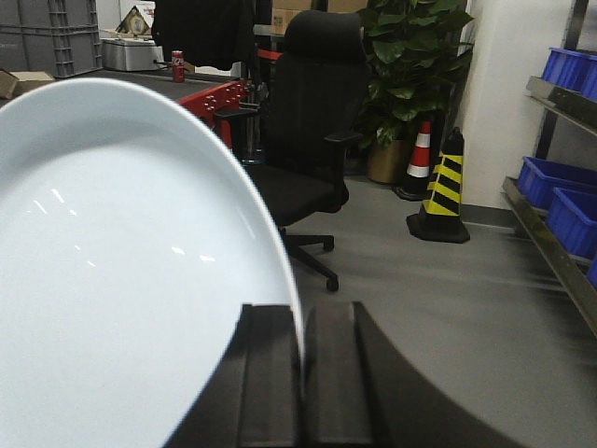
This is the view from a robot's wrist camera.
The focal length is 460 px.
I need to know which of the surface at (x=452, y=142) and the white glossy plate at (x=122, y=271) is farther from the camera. The surface at (x=452, y=142)
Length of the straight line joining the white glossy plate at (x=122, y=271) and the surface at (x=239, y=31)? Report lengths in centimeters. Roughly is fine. 217 cm
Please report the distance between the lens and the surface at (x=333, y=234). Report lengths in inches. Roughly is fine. 99 in
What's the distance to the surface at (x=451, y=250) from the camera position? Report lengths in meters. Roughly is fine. 2.43 m
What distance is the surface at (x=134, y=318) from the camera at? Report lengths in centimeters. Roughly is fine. 16 cm
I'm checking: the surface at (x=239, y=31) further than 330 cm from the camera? No
